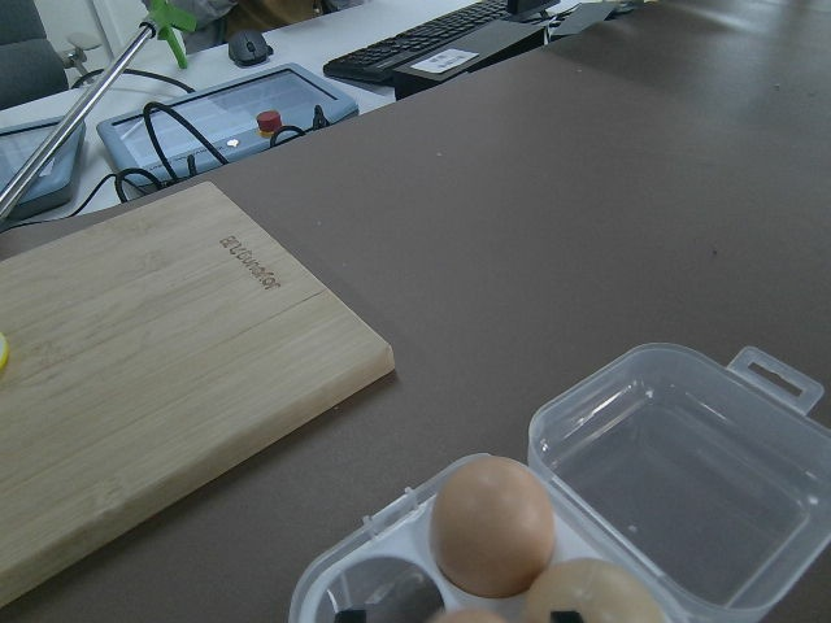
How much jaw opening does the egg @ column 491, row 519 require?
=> 0.041 meters.
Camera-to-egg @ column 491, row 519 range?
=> 0.193 meters.
